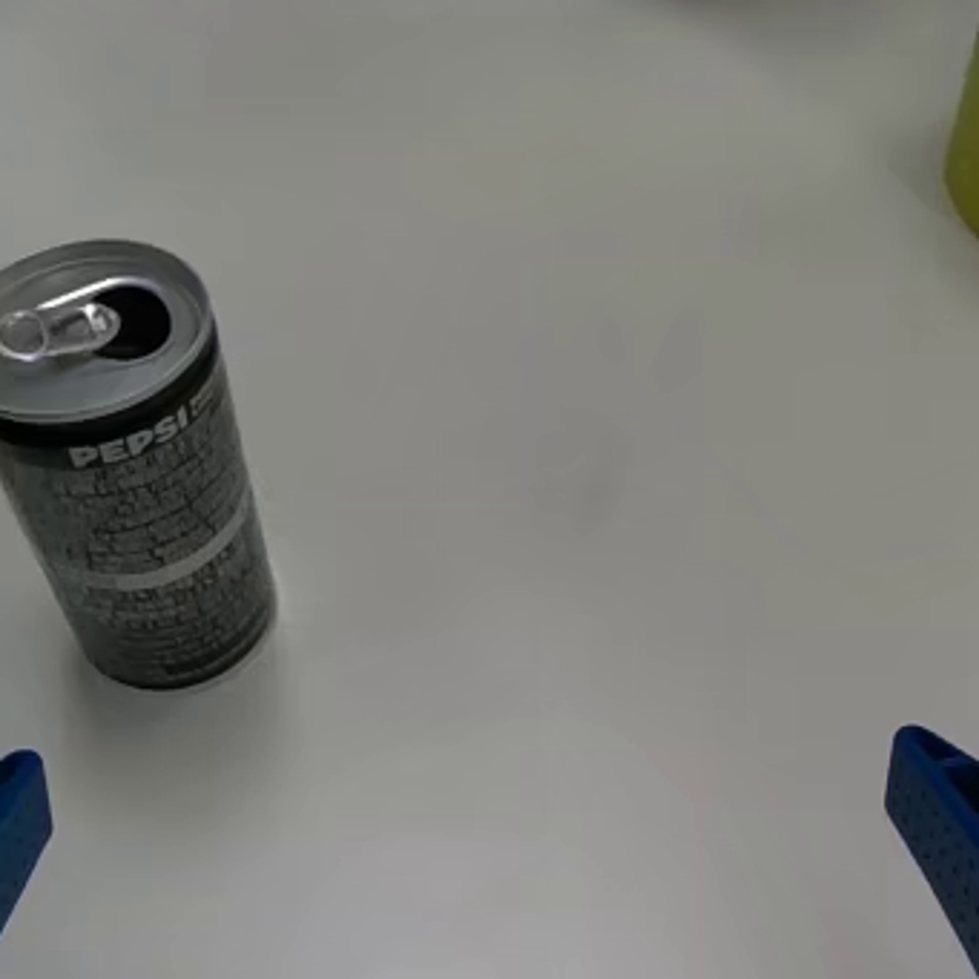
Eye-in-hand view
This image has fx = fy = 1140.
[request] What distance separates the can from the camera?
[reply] 21.9 cm.
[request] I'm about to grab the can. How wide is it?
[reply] 4.9 cm.
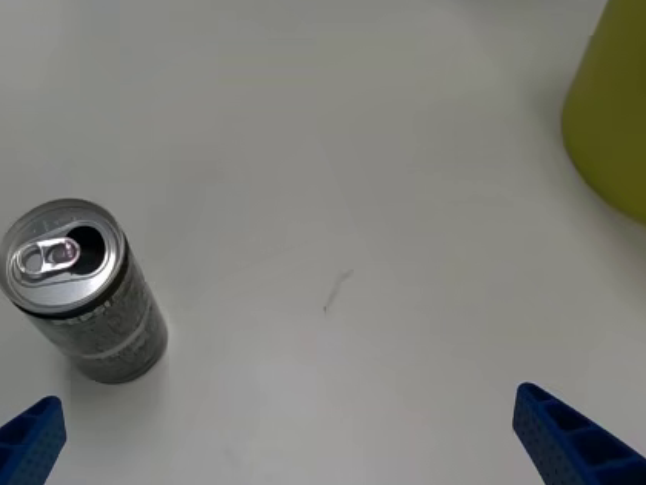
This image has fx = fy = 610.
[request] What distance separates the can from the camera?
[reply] 23.8 cm.
